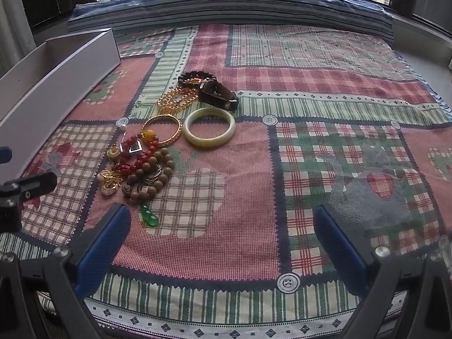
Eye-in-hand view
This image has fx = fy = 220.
**Question:** To centre the long white box at [33, 98] in the next shot, should the wrist yaw left or right?
A. left B. right
**Answer:** A

**Question:** To centre the long white box at [33, 98] by trimming the frame, which side should I trim, left or right?
A. right B. left
**Answer:** A

